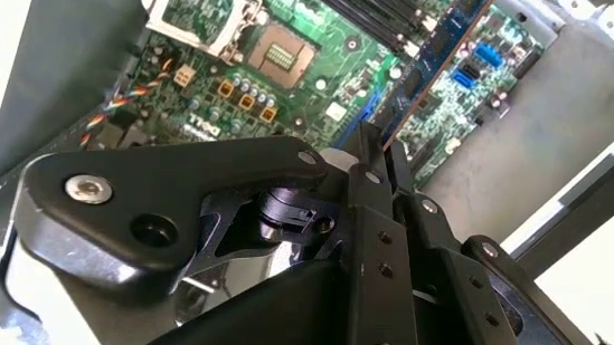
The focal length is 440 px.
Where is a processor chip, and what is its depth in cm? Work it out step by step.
Pixel: (281, 56)
Edge pixels: (258, 41), (306, 71)
Span in the image = sqrt((306 - 258)^2 + (71 - 41)^2) = 57 px
True span ≈ 4.0 cm
Depth = focal length * true span / span in the image = 440 * 4.0 / 57 = 30.9 cm
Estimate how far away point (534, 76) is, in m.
0.325
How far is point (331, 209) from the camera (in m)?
0.111
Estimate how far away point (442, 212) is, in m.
0.127
